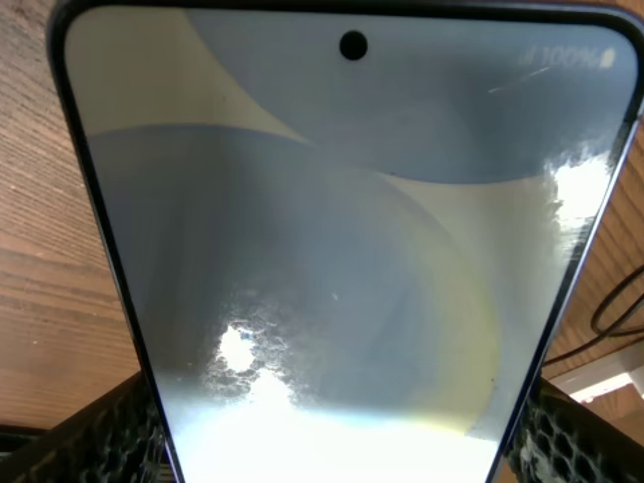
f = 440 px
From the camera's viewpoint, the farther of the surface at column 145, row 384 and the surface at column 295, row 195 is the surface at column 145, row 384.
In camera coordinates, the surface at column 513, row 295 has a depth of 6.7 cm.
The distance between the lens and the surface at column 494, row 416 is 8.2 cm.
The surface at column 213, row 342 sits 7.8 cm from the camera.
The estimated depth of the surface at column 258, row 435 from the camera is 9.0 cm.
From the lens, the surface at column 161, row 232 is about 6.9 cm away.
